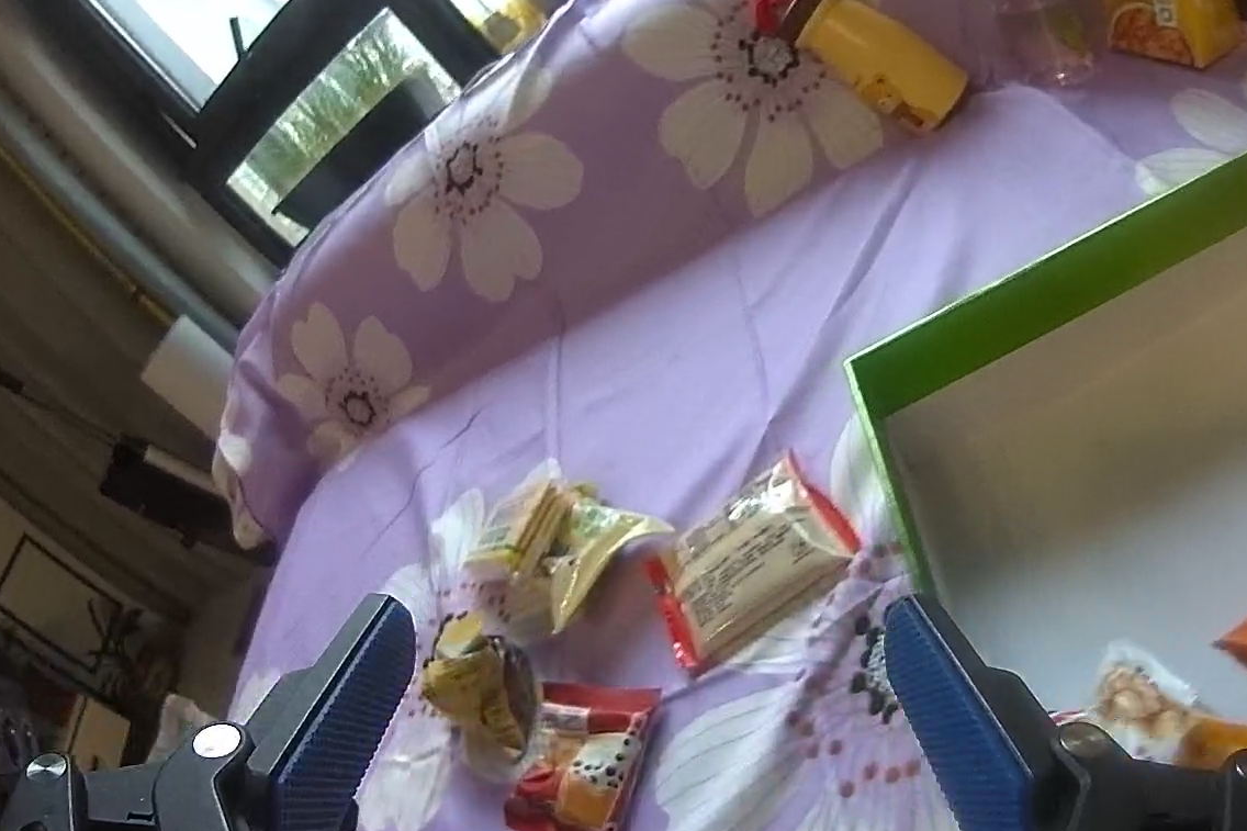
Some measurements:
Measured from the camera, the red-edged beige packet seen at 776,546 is 11.4 inches away.
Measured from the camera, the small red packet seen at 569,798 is 10.1 inches away.
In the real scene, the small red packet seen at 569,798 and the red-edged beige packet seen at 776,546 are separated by 5.6 inches, point to point.
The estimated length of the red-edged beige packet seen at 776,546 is 3.7 inches.
